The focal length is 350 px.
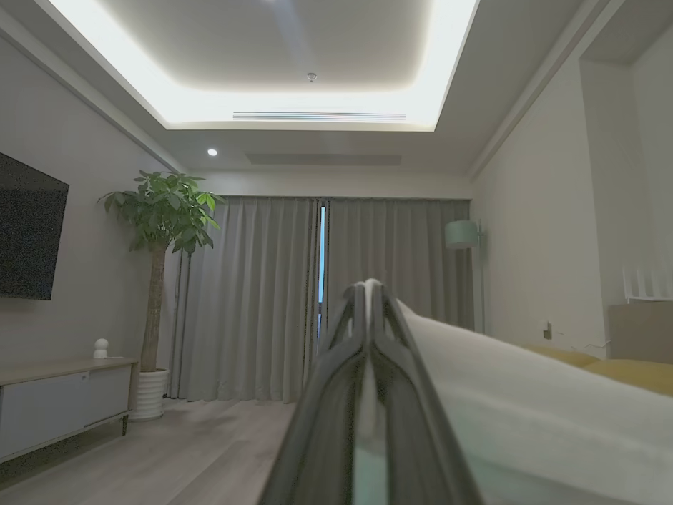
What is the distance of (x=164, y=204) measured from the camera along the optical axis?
2748 millimetres

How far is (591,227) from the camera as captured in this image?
1568mm

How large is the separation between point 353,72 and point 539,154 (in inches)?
53.27

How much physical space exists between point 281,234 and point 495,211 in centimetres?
205.0

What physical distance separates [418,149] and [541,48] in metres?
1.323

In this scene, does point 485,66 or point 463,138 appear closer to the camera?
point 485,66

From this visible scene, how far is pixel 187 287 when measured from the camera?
3.569 metres

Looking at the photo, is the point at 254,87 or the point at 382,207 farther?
the point at 382,207

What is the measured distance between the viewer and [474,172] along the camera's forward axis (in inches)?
131.55

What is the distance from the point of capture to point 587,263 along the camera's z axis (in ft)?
5.179

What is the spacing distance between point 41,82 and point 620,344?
3.356 m

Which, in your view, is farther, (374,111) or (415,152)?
(415,152)

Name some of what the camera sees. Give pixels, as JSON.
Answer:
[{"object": "garment", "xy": [586, 438]}]

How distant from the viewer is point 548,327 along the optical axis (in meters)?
1.934

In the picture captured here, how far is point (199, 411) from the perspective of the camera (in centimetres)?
289.4

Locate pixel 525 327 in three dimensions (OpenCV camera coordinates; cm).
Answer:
(126.3, 50.0, 222.1)

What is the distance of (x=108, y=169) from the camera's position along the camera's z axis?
269.7 centimetres

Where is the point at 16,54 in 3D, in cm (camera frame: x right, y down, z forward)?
(-175.7, -108.6, 199.3)
